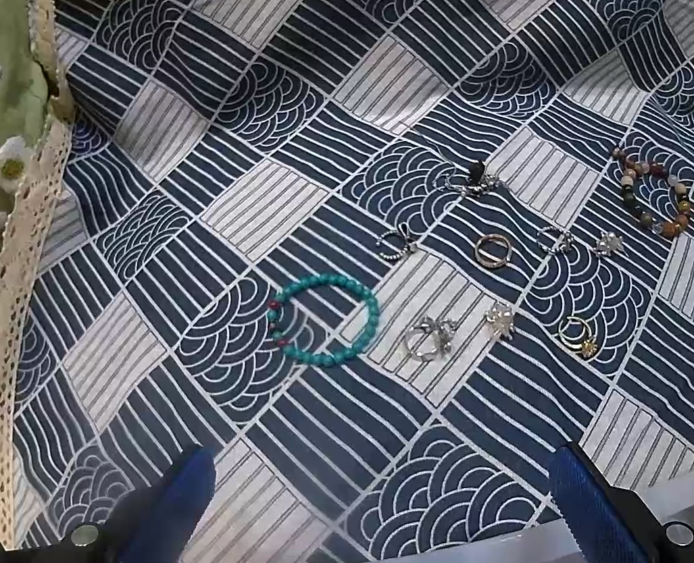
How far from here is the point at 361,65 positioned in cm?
30.4

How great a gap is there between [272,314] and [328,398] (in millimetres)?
59

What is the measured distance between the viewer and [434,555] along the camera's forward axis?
0.105m

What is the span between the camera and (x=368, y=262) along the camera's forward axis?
0.806 ft

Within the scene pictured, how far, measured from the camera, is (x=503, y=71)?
0.972ft

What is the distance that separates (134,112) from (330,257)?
8.87 inches

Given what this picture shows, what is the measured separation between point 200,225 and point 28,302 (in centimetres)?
14.9

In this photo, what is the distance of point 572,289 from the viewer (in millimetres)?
216

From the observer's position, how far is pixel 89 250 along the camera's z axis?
0.953 feet

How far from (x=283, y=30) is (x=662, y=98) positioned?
1.160 feet

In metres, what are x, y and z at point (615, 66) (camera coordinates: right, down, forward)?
(0.236, -0.207, 0.285)

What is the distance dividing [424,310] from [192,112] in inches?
10.14

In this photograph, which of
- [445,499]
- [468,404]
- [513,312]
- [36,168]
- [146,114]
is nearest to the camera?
[445,499]

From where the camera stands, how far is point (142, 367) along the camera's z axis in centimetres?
22.8

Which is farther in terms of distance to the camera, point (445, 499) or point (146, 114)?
point (146, 114)

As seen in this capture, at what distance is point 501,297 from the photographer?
22.1cm

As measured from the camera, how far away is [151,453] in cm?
19.9

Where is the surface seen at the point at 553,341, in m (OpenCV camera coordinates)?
(0.110, 0.030, 0.202)

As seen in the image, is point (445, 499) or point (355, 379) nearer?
point (445, 499)

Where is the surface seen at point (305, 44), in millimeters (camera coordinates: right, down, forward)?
(-35, -187, 289)

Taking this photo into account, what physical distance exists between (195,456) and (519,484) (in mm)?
146

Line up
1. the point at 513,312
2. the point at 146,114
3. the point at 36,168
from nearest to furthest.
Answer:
1. the point at 513,312
2. the point at 36,168
3. the point at 146,114

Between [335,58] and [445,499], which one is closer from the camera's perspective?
[445,499]
